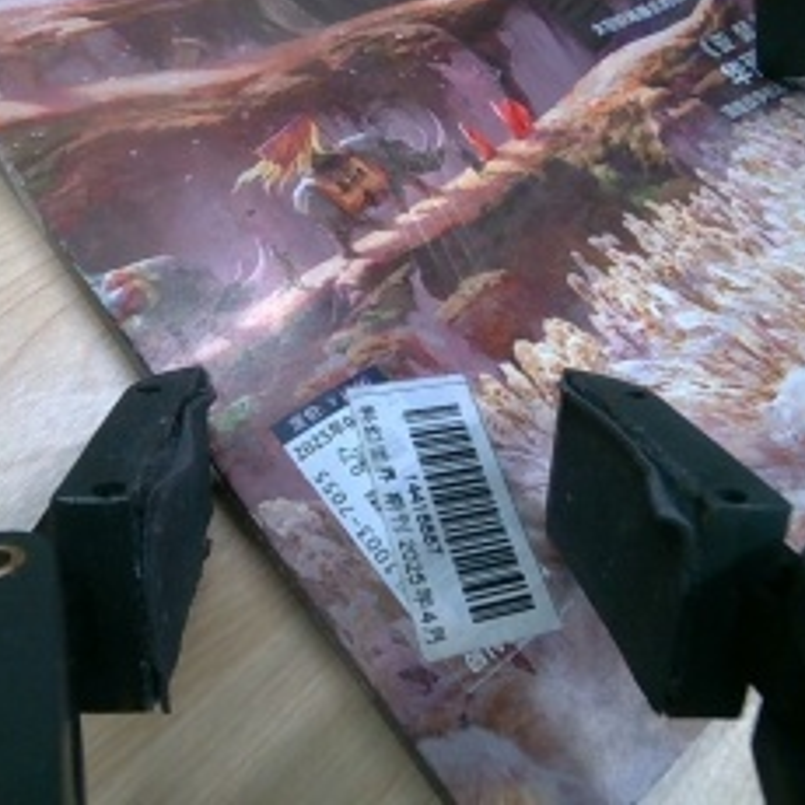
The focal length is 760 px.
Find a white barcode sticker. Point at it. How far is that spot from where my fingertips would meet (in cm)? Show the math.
Where the fingertips would meet: at (373, 436), depth ≈ 11.4 cm
White barcode sticker: at (474, 596), depth ≈ 9.4 cm
Forward = object depth - fingertip depth = 9.4 - 11.4 = -2.0 cm
Right of the fingertips ≈ 1.1 cm
Down from the fingertips ≈ 1.9 cm
Straight-line distance = √(forward² + right² + down²) = √((-2.0)² + 1.1² + 1.9²) = 3.0 cm
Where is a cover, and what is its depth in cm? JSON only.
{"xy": [397, 173], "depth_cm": 13.8}
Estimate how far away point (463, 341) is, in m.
0.115
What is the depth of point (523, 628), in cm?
9.3
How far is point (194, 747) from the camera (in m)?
0.096
